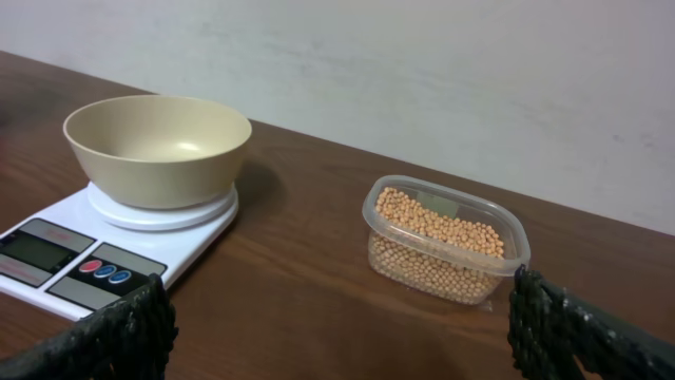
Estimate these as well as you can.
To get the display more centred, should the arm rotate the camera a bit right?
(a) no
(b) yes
(a)
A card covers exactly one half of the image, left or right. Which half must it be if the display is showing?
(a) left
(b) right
(b)
